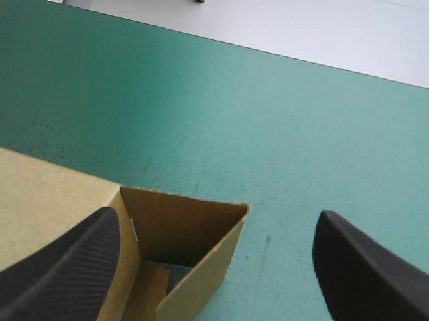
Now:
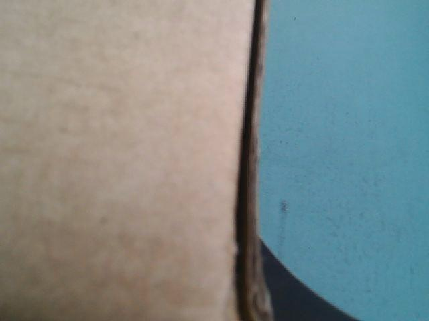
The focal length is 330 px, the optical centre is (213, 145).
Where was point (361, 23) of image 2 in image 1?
[340, 119]
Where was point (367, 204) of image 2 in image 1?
hidden
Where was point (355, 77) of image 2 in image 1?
[329, 157]
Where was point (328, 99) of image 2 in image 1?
[307, 171]
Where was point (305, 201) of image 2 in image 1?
[282, 237]
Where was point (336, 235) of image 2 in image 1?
[300, 261]
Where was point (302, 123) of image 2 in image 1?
[287, 186]
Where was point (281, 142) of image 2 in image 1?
[271, 197]
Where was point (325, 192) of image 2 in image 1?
[296, 233]
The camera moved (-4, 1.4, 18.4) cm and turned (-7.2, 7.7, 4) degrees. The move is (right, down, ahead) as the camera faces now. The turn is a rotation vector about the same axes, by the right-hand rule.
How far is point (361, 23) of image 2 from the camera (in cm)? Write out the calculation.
In image 1: (340, 119)
Lens distortion: small
Without the rotation = (340, 119) rotated by (7.2, -7.7, -4) degrees = (290, 71)
Shift in x = 290 - 361 = -71 px
Pixels from centre = 290 - 213 = 77 px
Depth = (focal length * move right - pixels from centre * move ahead) / shift = (330 * (-4) - 77 * 18.4) / (-71) = (-1320 - 1416.8) / (-71) = -2736.8 / (-71) = 38.5 cm
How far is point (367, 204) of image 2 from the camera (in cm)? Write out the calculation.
In image 1: hidden, so can't triangulate
Depth by eye ~ 28.7 cm
